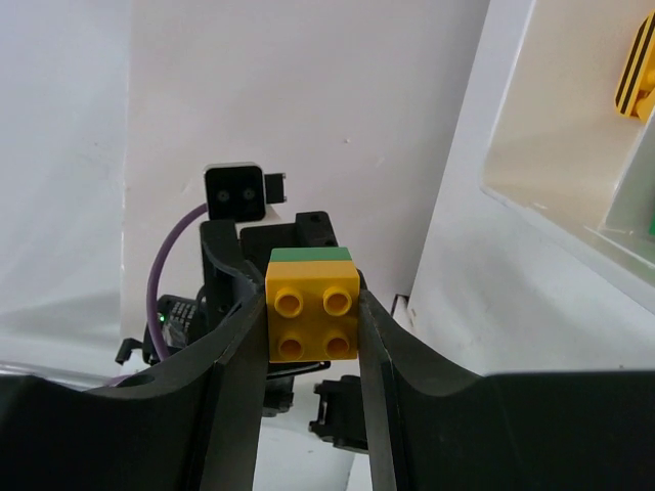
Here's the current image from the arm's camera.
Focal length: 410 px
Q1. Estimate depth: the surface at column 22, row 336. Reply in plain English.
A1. Approximately 90.1 cm.

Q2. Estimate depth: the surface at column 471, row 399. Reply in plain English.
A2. Approximately 3.9 cm.

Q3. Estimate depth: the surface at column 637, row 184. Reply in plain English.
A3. Approximately 17.8 cm.

